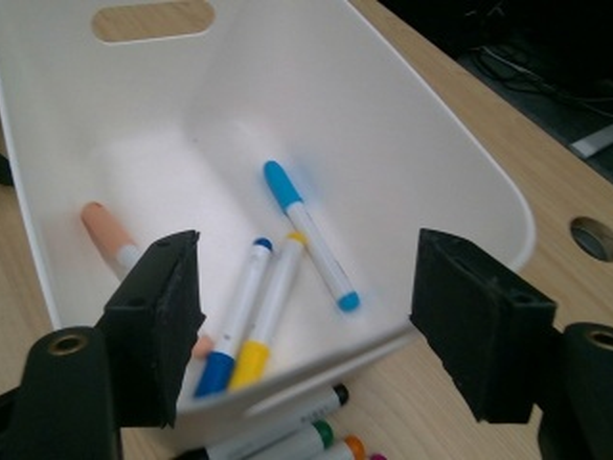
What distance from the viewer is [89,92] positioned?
0.913 feet

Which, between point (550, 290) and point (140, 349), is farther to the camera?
point (550, 290)

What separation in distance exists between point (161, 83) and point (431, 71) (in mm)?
319

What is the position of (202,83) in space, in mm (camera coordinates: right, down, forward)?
(-83, -116, 324)

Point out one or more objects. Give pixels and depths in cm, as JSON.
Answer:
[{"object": "yellow-capped marker", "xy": [269, 311], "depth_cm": 26.7}, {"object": "light-blue marker", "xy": [307, 230], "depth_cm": 30.1}, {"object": "blue-capped marker", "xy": [236, 317], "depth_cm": 25.9}]

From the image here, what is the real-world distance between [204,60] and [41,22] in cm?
11.2

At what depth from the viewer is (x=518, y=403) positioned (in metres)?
0.077

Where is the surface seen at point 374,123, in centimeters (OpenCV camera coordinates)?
(4.0, -6.3, 25.2)

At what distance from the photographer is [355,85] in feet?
0.837

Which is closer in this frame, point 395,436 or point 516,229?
point 516,229

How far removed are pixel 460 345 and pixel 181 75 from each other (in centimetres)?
29.3

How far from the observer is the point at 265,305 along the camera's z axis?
271 millimetres

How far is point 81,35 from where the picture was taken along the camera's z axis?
0.814 ft

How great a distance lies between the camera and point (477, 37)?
1.726 meters

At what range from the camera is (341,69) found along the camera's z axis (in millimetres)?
260

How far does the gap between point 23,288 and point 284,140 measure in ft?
0.700

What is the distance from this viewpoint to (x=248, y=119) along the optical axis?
13.81 inches
